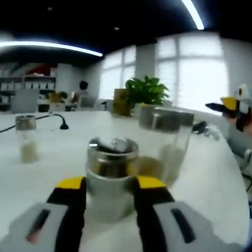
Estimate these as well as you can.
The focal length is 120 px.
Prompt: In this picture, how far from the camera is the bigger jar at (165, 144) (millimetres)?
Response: 120

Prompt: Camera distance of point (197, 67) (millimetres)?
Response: 1822

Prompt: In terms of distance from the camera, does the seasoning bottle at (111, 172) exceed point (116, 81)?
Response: No.

